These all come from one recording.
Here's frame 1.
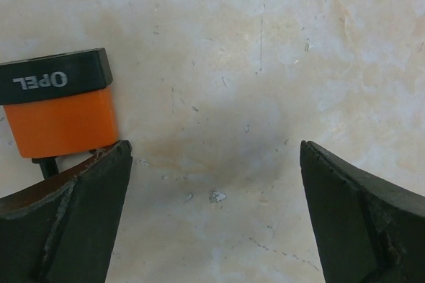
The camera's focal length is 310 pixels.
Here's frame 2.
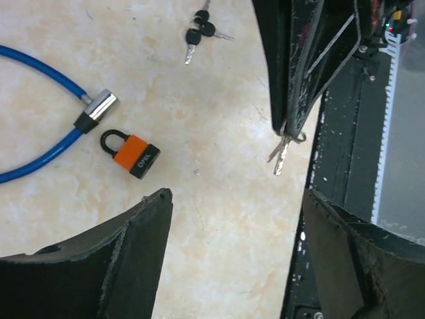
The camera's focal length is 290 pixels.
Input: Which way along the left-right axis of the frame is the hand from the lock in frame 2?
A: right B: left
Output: A
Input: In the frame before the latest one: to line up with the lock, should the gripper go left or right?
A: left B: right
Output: A
